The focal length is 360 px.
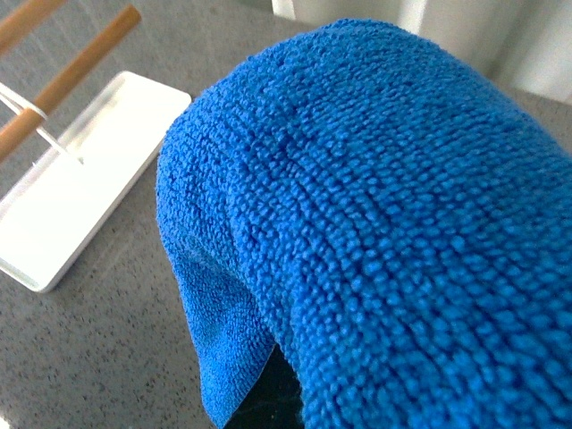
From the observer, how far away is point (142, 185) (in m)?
0.35

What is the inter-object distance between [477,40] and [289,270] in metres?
0.41

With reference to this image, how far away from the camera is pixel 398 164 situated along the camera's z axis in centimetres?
6.2

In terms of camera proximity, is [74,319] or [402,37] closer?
[402,37]

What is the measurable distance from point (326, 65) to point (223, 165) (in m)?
0.03

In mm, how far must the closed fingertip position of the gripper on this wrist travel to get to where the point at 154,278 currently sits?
245

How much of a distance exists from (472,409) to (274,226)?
0.04 m

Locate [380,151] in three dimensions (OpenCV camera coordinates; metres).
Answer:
(0.017, -0.012, 0.063)

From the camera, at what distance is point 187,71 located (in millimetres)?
422

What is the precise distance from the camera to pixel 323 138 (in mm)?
66

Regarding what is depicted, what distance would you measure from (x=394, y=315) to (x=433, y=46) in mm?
61

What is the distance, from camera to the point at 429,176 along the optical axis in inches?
2.38

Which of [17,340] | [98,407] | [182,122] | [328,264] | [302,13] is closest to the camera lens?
[328,264]

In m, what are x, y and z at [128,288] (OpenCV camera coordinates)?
(-0.138, 0.060, 0.308)

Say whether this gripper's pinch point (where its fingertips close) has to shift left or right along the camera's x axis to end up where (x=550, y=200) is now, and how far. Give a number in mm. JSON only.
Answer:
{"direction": "right", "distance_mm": 37}

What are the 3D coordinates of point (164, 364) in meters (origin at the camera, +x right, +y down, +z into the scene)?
(-0.096, 0.114, 0.278)

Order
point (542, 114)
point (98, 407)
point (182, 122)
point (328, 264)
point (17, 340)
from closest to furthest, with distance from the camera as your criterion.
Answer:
point (328, 264)
point (182, 122)
point (98, 407)
point (17, 340)
point (542, 114)

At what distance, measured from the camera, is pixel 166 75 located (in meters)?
0.42

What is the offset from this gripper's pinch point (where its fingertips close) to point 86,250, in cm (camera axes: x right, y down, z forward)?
(-19.4, 0.7, 22.8)

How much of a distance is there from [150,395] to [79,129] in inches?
11.46

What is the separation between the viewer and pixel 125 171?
35.9 cm

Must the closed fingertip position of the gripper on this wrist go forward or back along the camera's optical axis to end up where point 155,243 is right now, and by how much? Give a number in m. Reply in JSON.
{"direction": "forward", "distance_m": 0.224}

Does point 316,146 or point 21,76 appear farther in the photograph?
point 21,76

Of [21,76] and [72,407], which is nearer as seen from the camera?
[72,407]

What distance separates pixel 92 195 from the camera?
1.151 ft

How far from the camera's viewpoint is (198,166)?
0.251 ft

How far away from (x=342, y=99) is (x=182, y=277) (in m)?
0.07
